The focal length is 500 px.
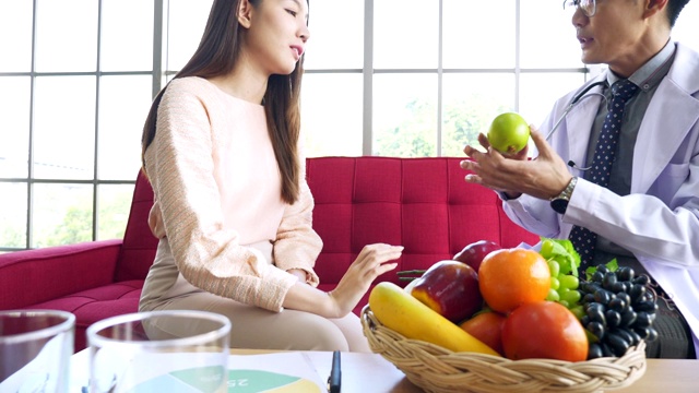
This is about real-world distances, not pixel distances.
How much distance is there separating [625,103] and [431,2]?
239 centimetres

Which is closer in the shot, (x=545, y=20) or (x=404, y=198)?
(x=404, y=198)

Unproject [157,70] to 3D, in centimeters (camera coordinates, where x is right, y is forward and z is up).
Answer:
(-144, 376, 95)

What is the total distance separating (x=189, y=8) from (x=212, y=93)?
293cm

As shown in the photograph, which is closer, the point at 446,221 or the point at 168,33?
the point at 446,221

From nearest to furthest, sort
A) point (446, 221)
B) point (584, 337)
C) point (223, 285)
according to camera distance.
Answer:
point (584, 337), point (223, 285), point (446, 221)

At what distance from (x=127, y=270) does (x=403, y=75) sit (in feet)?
7.41

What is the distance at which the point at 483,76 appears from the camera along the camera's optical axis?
3533mm

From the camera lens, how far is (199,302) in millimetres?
1172

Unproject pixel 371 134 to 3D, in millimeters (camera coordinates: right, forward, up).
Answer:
(159, 3547, 438)

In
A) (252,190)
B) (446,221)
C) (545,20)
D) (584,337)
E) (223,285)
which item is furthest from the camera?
(545,20)

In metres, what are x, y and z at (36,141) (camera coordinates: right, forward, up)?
(-2.49, 3.98, 0.44)

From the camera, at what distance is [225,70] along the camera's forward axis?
142 cm

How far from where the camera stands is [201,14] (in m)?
3.88

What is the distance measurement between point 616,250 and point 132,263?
6.36 feet

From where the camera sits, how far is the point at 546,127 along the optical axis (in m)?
1.68

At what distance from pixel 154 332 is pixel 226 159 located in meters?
0.99

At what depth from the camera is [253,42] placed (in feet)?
4.69

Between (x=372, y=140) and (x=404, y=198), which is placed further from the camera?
(x=372, y=140)

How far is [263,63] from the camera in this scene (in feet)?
4.79

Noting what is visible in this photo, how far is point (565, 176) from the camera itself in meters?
1.24

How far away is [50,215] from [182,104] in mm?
3352

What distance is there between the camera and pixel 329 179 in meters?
2.26
